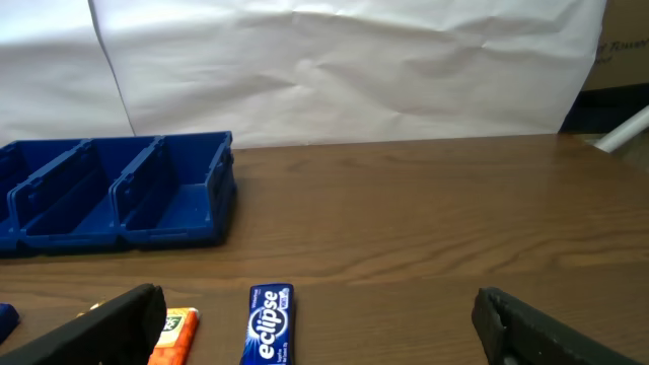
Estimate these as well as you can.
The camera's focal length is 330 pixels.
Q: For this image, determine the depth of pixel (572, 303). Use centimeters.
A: 30.1cm
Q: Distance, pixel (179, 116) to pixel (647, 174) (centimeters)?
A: 75.0cm
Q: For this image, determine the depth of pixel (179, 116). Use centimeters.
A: 57.3cm
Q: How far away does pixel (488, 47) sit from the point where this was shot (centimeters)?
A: 55.7cm
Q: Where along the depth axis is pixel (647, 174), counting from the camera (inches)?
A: 19.7in
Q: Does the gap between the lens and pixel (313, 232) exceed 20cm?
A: yes
